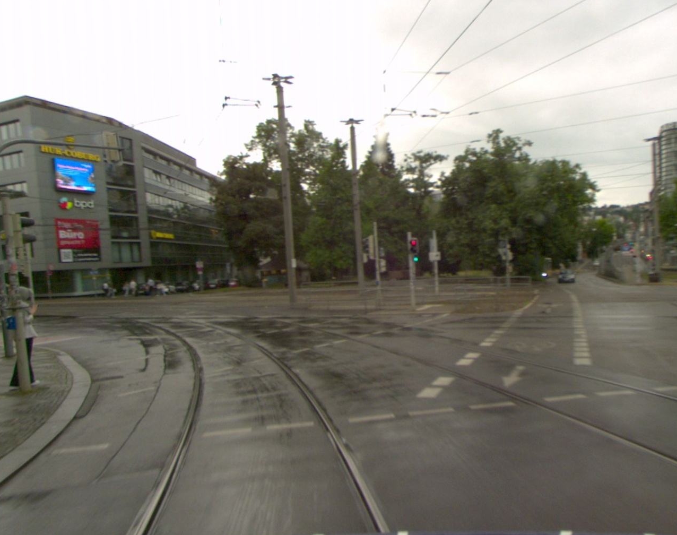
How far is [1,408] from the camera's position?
795 cm

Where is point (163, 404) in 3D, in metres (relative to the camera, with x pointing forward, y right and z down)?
(7.54, -2.53, 2.05)

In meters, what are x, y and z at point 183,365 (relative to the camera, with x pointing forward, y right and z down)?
(11.07, -3.30, 2.17)

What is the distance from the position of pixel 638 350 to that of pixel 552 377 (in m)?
3.23

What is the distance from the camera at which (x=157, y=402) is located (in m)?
7.77

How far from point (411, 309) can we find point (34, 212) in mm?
46098

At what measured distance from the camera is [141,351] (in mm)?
14244

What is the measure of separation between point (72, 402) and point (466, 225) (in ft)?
130

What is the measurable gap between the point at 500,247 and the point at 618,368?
35237 millimetres

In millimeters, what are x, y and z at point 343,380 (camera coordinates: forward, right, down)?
(8067, 129, 1891)

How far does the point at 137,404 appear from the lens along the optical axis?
7.78m

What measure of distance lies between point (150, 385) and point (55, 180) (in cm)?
5179

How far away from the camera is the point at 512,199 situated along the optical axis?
146 ft

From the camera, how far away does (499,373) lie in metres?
7.67

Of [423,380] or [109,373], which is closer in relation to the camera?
[423,380]

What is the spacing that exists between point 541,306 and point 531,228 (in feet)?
77.5

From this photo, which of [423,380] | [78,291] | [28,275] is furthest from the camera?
[78,291]

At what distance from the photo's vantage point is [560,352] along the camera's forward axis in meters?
9.20

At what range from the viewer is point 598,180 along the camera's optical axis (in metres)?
54.3

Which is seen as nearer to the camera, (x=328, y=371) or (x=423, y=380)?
(x=423, y=380)

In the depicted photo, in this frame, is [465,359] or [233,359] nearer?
[465,359]

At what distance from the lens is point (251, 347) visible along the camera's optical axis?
1299 centimetres

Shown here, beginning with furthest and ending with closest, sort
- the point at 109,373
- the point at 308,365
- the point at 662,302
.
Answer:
1. the point at 662,302
2. the point at 109,373
3. the point at 308,365
